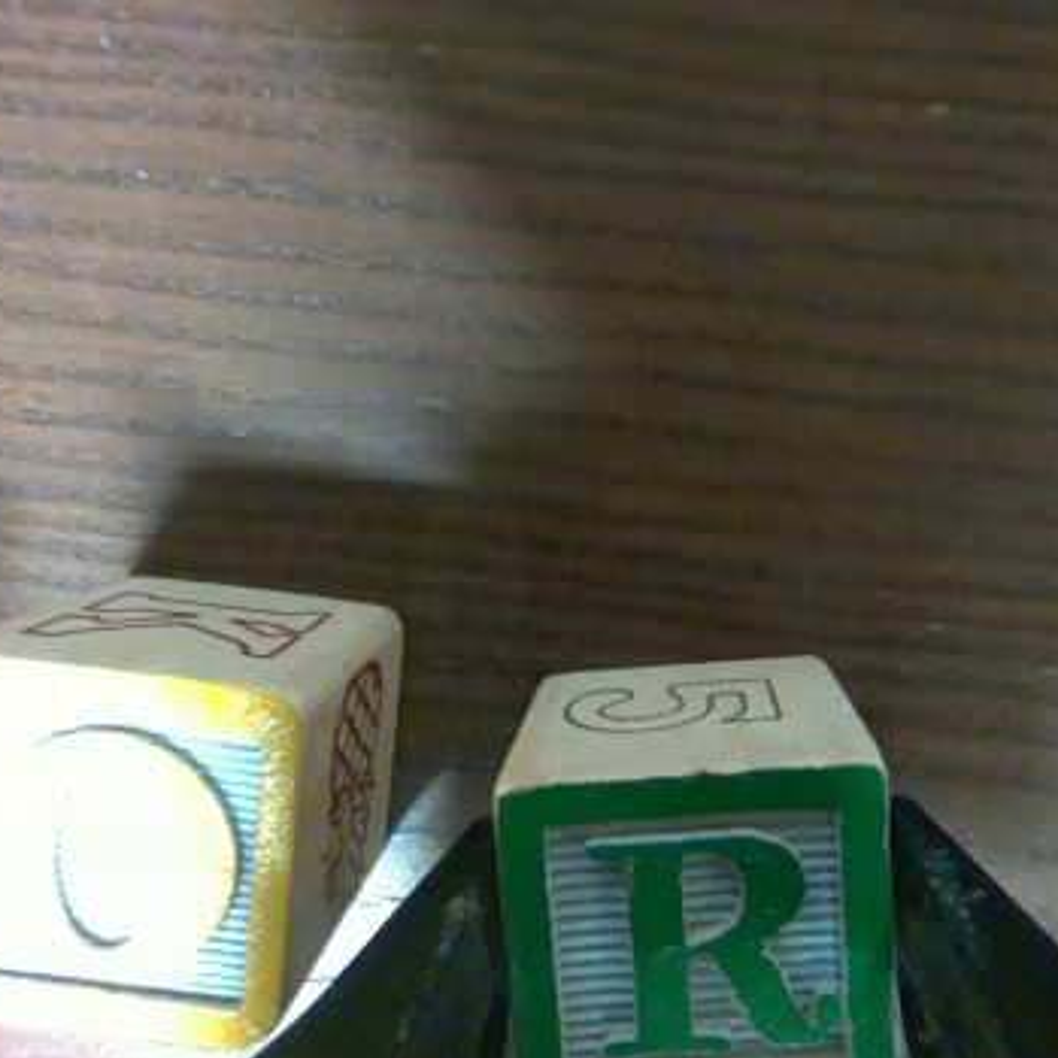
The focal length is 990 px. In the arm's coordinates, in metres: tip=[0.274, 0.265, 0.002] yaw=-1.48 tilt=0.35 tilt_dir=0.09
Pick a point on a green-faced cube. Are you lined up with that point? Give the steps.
Green-faced cube: at (692, 813)
Going straight down, the gripper lands at: (670, 902)
Offset right in the image ~ 0.001 m
Offset up in the image ~ 0.015 m
Image right, in the arm's axes = (cos(yaw), sin(yaw)) = (cos(-1.48), sin(-1.48)) = (0.091, -0.996)
Image up, in the arm's axes = (-sin(yaw), cos(yaw)) = (0.996, 0.091)
Move = offset right * image right + offset up * image up = 0.001 * (0.091, -0.996) + 0.015 * (0.996, 0.091) = (0.015, 0.000) m
Target = tip + move = (0.274, 0.265) + (0.015, 0.000) = (0.289, 0.265) m
Distance to move = sqrt(0.015**2 + 0.000**2) = 0.015 m
Lined up (within 0.02 m)? 0.015 < 0.02, so yes
